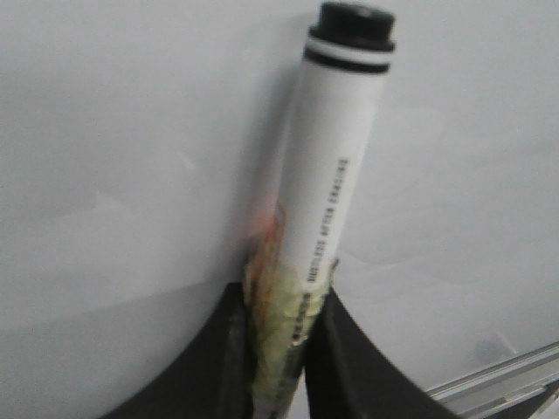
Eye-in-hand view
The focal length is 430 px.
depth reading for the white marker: 8.0 cm
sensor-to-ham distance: not in the image
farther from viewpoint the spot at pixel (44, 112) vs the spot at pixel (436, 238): the spot at pixel (436, 238)
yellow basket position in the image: not found
